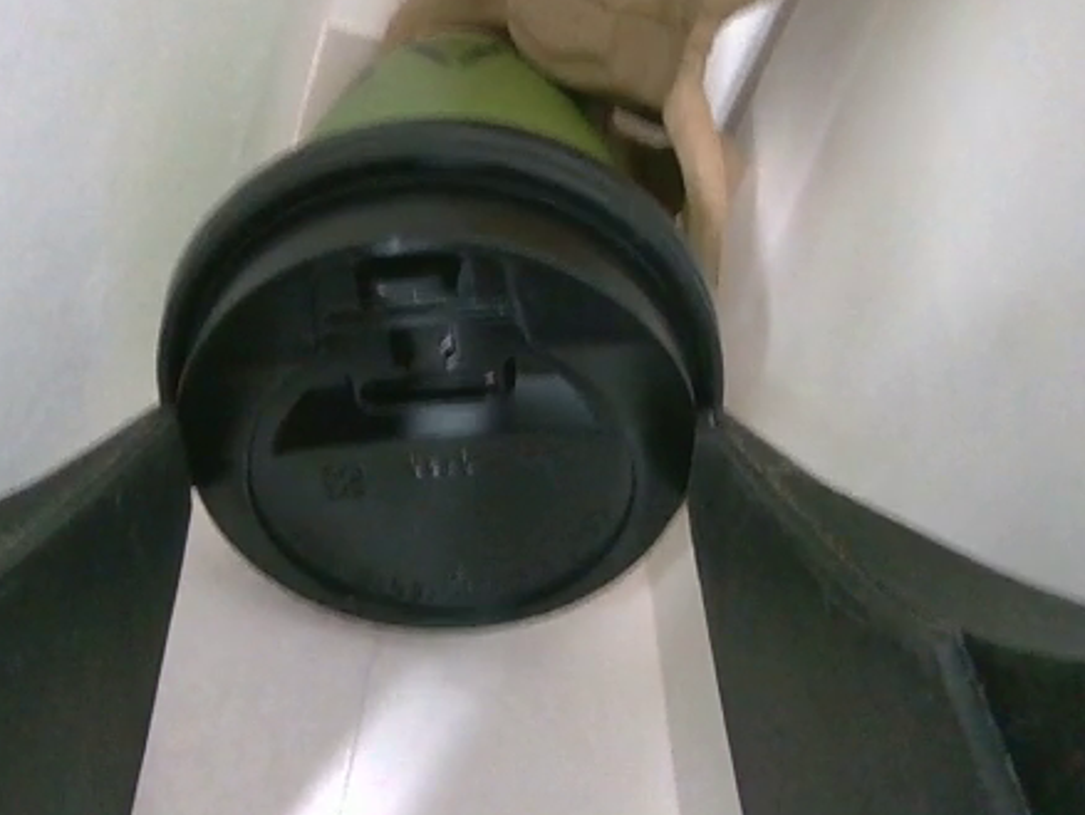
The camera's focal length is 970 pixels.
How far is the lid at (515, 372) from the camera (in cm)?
14.0
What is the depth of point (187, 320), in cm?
13.8
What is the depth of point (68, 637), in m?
0.088
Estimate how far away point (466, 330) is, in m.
0.132
